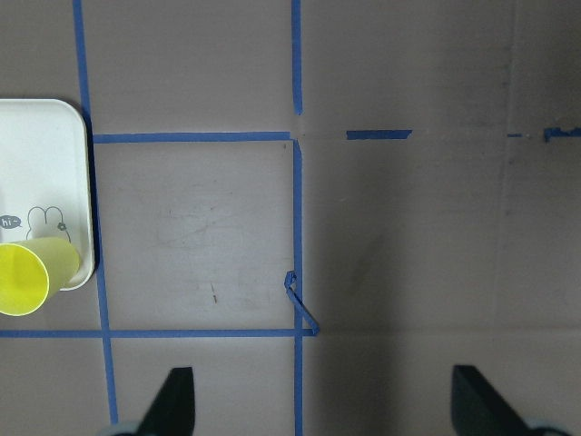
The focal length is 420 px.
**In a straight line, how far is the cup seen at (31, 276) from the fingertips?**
The cup seen at (31, 276) is 44.5 cm away.

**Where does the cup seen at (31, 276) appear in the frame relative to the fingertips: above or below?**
In the frame, the cup seen at (31, 276) is above the fingertips.

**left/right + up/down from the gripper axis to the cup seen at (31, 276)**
You'd move 31.1 cm left and 4.1 cm down.

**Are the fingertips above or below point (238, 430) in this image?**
The fingertips appear above point (238, 430) in the image.

